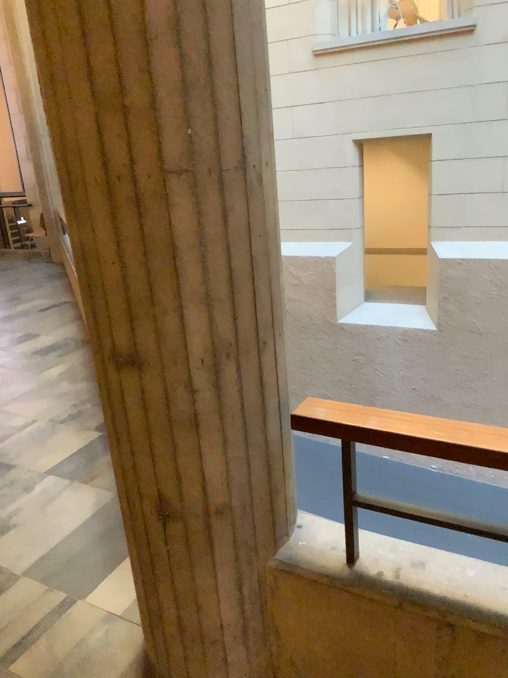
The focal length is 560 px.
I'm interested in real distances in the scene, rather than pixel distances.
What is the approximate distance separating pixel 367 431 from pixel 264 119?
77 cm

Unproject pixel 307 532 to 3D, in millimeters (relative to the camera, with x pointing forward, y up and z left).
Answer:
(1665, -594, -160)

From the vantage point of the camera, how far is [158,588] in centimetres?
159

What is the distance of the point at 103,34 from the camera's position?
1.11 m

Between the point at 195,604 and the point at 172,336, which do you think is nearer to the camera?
the point at 172,336

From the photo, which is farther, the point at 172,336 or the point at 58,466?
the point at 58,466

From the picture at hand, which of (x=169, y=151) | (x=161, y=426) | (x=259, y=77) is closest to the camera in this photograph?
(x=169, y=151)

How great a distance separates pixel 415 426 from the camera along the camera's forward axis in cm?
133

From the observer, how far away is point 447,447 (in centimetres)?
128

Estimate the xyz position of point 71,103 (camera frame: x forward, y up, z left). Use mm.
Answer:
(1203, 488, 388)

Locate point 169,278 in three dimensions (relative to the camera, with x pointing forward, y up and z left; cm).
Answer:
(127, 12, 19)

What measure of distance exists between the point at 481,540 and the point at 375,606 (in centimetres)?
34

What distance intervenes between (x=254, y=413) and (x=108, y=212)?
0.61 m

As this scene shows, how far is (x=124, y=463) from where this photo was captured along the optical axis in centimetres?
150

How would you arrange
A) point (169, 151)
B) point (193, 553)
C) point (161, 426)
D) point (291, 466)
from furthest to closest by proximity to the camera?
point (291, 466), point (193, 553), point (161, 426), point (169, 151)

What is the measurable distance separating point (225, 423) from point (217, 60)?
2.71 ft

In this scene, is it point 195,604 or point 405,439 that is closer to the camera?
point 405,439

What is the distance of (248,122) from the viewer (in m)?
1.25

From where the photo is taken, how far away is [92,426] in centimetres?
349

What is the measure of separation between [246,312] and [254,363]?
0.44 feet

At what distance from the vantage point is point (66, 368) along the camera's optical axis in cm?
444

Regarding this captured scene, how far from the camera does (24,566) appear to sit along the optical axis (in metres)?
2.31

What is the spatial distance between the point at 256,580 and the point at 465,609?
55 cm
